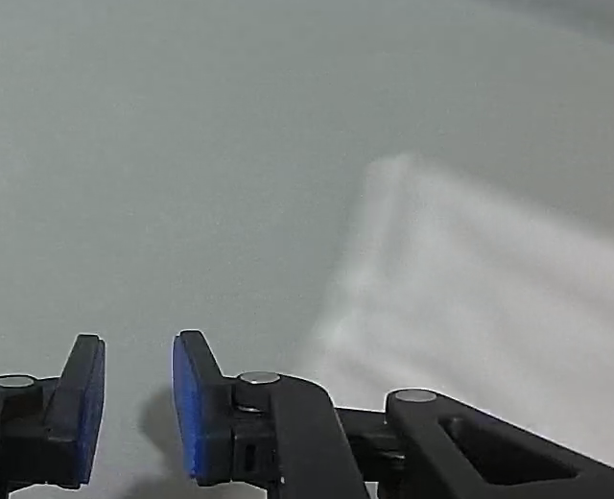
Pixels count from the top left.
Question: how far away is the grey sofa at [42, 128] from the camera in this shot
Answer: 30.2 centimeters

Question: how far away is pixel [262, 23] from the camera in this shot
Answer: 40.0 centimeters

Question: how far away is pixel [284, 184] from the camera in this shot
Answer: 30.4 centimeters

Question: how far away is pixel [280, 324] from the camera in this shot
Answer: 24.7 centimeters

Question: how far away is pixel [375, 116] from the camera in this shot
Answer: 35.0 centimeters

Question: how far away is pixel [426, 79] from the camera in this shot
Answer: 38.5 centimeters

